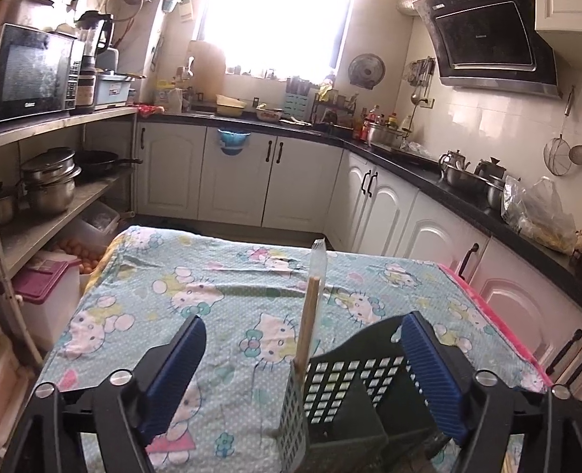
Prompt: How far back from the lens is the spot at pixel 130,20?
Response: I'd say 1.26 m.

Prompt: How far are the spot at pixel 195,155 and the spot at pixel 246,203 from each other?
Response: Somewhere around 0.43 m.

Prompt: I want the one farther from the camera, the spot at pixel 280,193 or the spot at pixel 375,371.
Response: The spot at pixel 280,193.

